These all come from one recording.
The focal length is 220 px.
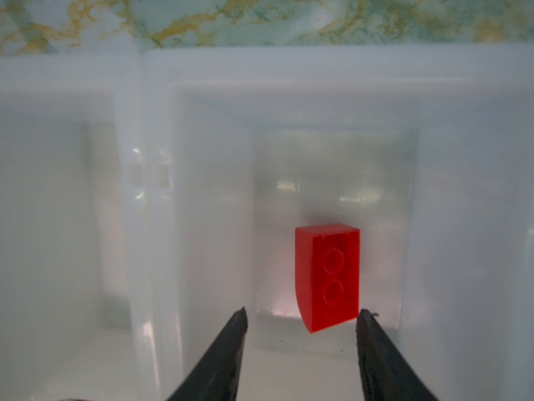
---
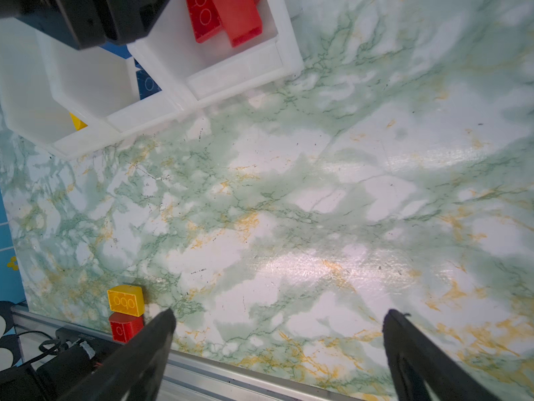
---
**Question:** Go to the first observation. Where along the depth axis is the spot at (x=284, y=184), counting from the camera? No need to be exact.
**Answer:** Estimated at 141 millimetres.

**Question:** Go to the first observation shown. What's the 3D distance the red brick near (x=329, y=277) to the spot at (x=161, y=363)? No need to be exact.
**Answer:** Around 78 millimetres.

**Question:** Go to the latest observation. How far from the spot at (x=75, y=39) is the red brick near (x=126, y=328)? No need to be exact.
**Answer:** roughly 369 millimetres

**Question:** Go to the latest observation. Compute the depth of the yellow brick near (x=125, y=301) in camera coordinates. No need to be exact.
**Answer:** 343 millimetres, roughly.

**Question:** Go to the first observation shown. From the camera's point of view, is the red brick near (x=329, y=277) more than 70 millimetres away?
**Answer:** yes

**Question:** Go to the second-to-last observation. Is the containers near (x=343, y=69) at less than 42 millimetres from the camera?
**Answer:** no

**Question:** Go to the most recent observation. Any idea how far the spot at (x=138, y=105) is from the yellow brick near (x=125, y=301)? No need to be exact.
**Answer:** Approximately 265 millimetres.

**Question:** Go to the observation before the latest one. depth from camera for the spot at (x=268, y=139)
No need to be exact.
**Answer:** Around 140 millimetres.

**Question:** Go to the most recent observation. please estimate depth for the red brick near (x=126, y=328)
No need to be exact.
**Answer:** 349 millimetres, roughly.

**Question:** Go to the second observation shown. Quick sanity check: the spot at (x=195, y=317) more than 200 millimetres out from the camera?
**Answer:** yes

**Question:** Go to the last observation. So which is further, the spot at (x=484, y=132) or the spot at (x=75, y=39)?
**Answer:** Looks like the spot at (x=484, y=132).

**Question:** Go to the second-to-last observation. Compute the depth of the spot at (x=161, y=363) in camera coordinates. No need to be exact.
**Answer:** The depth is 86 millimetres.

